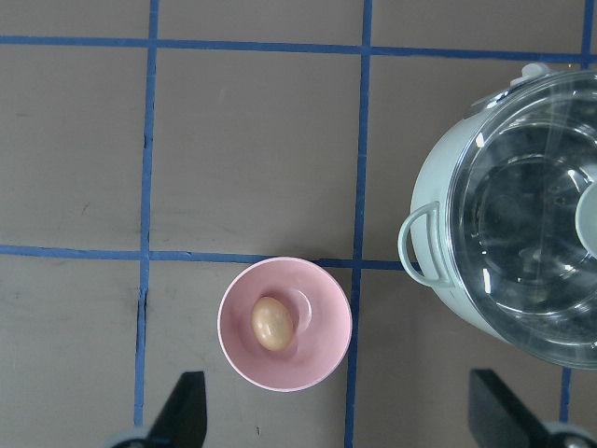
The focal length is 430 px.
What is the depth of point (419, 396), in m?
0.483
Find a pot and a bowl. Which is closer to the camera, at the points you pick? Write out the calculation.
Pot: pixel (431, 186), depth: about 38.1 cm
Bowl: pixel (323, 358), depth: about 43.6 cm
Compare the depths: 38.1 < 43.6
Closer: pot
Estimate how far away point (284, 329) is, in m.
0.464
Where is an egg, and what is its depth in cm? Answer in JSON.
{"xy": [271, 323], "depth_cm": 46.5}
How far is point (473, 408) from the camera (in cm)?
14.3
